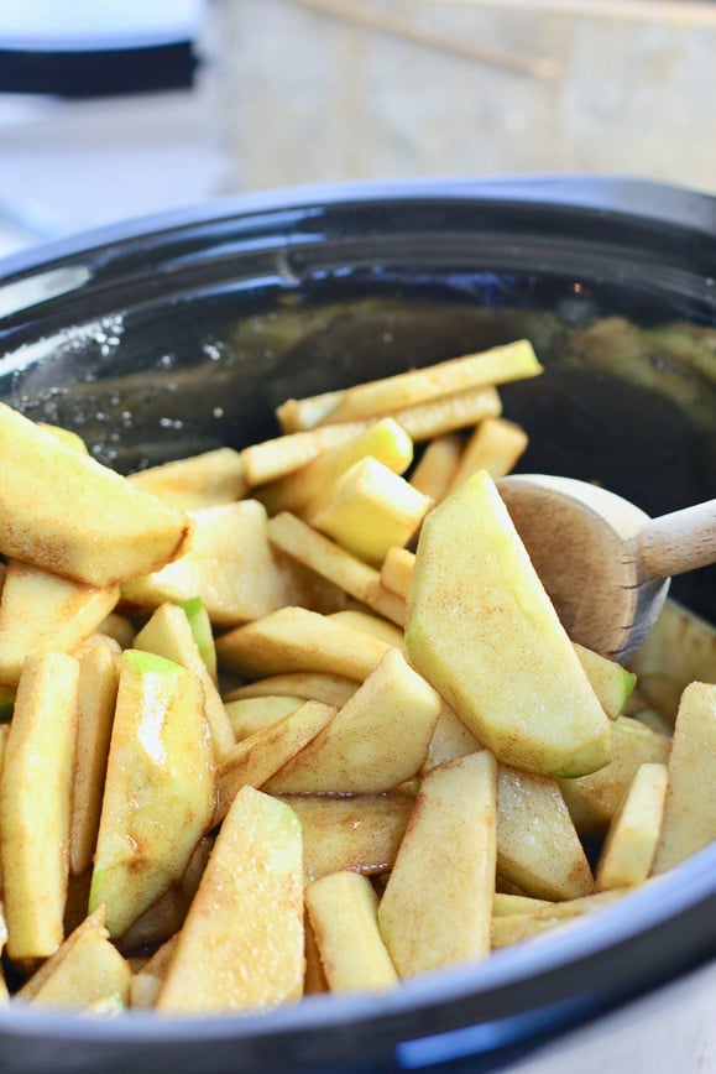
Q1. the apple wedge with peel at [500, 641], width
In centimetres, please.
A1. 3.0 centimeters

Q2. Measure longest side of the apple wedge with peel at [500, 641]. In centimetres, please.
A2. 6.0 centimeters

